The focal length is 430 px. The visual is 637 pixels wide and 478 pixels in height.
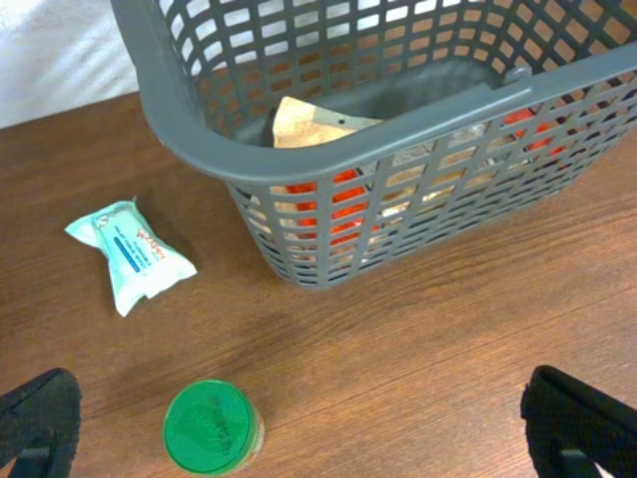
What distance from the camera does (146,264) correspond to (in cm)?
44.1

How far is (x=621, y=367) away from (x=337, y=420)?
0.916ft

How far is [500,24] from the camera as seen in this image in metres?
0.518

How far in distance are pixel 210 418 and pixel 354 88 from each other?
16.16 inches

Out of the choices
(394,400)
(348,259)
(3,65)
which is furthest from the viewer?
(3,65)

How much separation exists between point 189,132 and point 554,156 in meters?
0.291

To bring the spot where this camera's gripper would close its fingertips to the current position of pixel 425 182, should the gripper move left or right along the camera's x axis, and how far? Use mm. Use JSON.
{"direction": "right", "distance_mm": 71}

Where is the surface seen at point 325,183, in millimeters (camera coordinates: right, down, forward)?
(4, -28, 223)

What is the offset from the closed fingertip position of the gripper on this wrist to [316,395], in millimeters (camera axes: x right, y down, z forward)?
(-1, 113, 310)

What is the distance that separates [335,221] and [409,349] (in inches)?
8.22

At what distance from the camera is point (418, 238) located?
0.421 metres

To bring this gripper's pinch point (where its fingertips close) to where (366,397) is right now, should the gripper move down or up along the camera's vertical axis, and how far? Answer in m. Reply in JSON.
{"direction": "down", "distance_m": 0.115}

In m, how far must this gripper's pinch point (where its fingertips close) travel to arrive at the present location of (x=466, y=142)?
0.200

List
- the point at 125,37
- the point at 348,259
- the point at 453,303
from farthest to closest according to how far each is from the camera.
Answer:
the point at 453,303 > the point at 348,259 > the point at 125,37

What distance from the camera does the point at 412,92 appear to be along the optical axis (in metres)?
0.547

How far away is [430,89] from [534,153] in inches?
10.32

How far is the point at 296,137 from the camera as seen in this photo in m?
0.492

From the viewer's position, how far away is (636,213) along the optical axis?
49.5 cm

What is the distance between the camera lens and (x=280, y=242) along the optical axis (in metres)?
0.306

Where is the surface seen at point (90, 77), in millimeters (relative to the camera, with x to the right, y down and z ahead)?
(-301, -213, 565)

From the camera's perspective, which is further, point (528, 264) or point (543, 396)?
point (528, 264)

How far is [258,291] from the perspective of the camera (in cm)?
45.7

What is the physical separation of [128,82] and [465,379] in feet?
1.850

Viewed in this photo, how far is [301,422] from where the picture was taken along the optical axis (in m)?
0.394

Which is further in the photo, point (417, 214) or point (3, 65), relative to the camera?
point (3, 65)

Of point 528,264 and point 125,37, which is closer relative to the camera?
point 125,37

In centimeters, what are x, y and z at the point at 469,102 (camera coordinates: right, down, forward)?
(7.1, -6.4, 20.2)
